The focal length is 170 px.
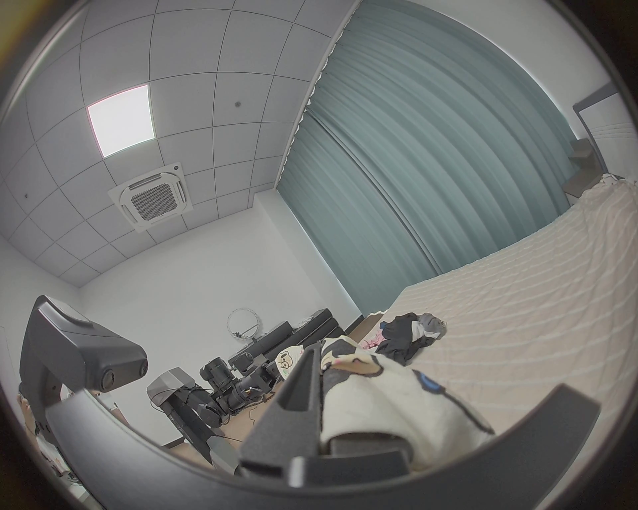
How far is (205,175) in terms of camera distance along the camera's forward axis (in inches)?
75.99

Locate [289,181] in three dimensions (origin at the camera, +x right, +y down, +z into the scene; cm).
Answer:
(-51.4, -126.9, 280.6)

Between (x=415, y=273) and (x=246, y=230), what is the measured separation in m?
2.781

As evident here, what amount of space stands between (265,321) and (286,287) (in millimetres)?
669

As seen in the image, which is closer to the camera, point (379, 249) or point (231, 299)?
point (379, 249)

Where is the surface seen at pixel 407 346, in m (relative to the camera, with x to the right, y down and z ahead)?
(0.403, 0.413, 0.668)

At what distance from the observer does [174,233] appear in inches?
92.79

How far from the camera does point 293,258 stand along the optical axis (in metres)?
2.796

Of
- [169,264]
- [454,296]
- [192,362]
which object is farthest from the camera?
[169,264]

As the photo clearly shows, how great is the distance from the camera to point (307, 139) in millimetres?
2080

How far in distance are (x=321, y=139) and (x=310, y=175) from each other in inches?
22.09

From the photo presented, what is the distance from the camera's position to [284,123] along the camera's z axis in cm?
194.6

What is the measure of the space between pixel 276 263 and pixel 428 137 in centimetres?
273.5

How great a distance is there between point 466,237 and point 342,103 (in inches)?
72.25

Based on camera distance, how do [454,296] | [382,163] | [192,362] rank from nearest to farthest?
[454,296]
[382,163]
[192,362]

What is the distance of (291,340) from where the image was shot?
225.8 centimetres

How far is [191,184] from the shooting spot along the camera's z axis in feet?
6.163

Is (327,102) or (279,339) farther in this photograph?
(279,339)

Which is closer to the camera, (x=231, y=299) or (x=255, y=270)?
(x=231, y=299)

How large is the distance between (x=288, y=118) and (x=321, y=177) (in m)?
0.949

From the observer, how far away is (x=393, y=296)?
2126mm

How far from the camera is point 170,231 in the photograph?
2271 millimetres

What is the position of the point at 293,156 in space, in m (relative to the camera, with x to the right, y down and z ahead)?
(-0.398, -1.535, 2.452)
